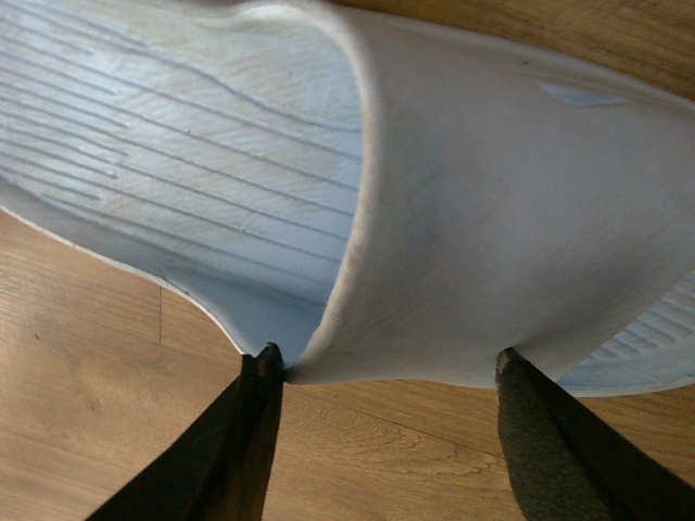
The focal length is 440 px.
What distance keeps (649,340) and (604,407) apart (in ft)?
0.18

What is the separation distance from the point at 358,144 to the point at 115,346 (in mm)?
156

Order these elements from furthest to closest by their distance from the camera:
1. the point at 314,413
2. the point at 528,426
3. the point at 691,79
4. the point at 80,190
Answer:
the point at 314,413
the point at 80,190
the point at 691,79
the point at 528,426

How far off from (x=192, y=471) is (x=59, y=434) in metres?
0.24

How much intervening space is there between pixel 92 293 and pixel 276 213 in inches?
4.27

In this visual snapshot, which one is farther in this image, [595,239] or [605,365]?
[605,365]

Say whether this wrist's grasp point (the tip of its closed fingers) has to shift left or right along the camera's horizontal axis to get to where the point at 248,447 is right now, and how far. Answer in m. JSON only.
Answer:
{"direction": "left", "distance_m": 0.025}

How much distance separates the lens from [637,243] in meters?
0.09

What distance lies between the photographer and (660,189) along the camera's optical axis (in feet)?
0.30

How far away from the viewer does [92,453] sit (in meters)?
0.24

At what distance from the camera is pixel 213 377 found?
0.637ft

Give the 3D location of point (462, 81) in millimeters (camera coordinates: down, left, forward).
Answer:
(-41, -26, 96)

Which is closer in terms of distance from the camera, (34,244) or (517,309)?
(517,309)

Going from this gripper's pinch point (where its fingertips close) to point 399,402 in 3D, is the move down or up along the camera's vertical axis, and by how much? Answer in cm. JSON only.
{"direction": "down", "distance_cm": 3.5}

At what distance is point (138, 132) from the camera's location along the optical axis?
0.13m

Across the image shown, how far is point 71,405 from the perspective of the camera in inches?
8.91

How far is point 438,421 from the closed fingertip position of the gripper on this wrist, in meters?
0.09

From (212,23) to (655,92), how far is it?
4.24 inches

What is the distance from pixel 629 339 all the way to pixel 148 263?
14.3 centimetres

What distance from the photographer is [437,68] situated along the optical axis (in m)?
0.10

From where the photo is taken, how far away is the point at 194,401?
20.4cm

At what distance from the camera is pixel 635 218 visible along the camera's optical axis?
91 millimetres

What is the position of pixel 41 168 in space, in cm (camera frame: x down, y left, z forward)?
(-3.2, 9.9, 14.0)

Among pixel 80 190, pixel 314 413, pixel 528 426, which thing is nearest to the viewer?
pixel 528 426

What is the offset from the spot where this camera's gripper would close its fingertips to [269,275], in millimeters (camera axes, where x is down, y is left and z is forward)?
(-19, 33, 33)

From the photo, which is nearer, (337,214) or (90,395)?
(337,214)

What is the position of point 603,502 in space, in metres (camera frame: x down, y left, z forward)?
(0.033, -0.036, 0.060)
